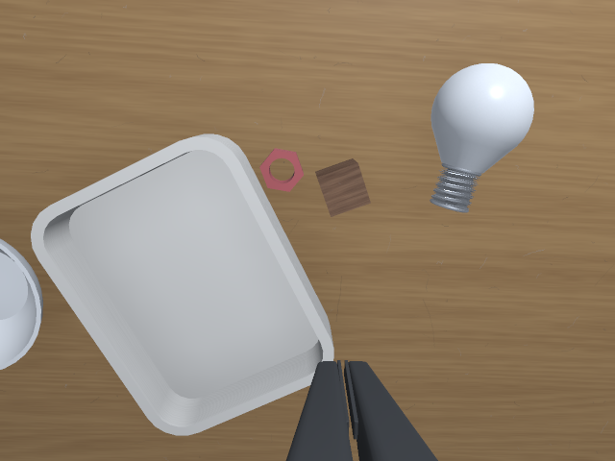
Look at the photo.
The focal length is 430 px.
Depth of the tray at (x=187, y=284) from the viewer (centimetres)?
The tray at (x=187, y=284) sits about 31.3 cm away.

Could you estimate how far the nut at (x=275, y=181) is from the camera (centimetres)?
Somewhere near 28.4 cm.

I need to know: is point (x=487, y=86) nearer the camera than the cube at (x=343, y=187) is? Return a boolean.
true

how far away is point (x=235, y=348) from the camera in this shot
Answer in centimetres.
Somewhere near 32.9 cm.

